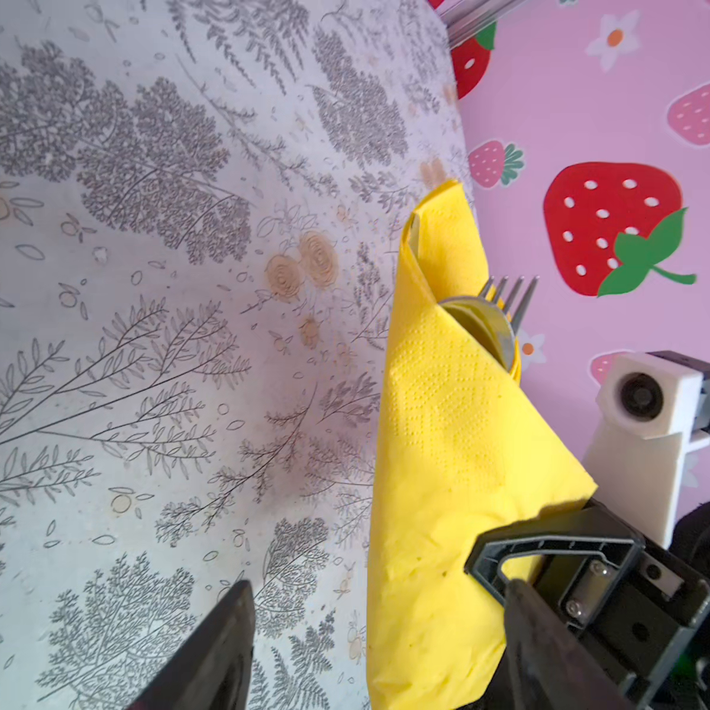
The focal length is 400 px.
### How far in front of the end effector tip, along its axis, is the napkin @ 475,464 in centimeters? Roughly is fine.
Approximately 5 cm.

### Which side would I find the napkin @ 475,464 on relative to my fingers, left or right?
Right.

